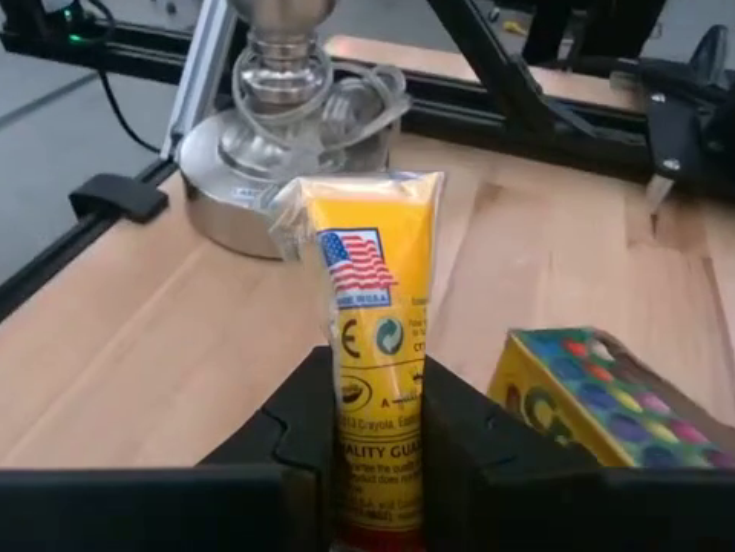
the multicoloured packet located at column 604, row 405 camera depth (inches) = 4.0
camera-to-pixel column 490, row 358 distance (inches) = 9.5
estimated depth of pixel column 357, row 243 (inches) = 3.2
